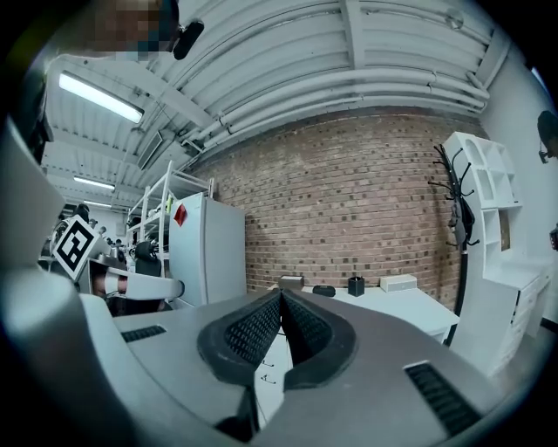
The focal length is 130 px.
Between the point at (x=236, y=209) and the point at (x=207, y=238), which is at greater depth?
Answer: the point at (x=236, y=209)
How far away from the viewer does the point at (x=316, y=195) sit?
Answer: approximately 1.15 metres
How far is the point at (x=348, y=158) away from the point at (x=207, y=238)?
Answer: approximately 1.37 metres
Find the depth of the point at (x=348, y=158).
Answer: approximately 1.07 metres
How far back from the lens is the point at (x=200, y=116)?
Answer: approximately 1.23 metres
